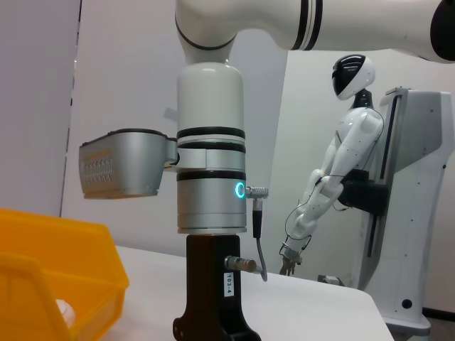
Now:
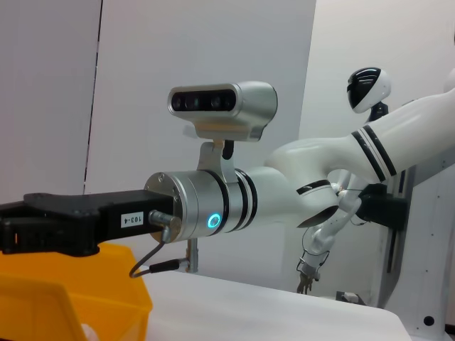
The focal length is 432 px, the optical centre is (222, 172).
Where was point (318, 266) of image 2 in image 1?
[300, 250]
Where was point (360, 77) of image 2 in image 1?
[345, 63]
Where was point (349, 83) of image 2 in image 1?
[334, 70]
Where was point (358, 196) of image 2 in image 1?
[340, 182]
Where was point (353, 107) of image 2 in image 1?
[337, 94]
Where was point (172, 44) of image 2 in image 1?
[153, 25]
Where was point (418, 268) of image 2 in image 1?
[397, 252]
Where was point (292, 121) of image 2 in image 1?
[272, 105]
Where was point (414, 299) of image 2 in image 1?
[392, 282]
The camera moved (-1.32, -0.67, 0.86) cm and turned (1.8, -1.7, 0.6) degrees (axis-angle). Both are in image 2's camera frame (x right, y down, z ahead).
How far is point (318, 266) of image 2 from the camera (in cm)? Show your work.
In image 1: (300, 250)
Lens distortion: small
With the camera's turn undone = (300, 250) rotated by (-1.8, 1.7, -0.6) degrees = (315, 264)
Parallax in x = 315 − 318 = -3 px, too small to triangulate
Depth ≈ 198.9 cm
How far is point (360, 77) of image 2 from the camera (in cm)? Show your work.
In image 1: (345, 63)
Lens distortion: small
With the camera's turn undone = (345, 63) rotated by (-1.8, 1.7, -0.6) degrees = (357, 75)
Parallax in x = 357 − 360 = -3 px, too small to triangulate
Depth ≈ 203.1 cm
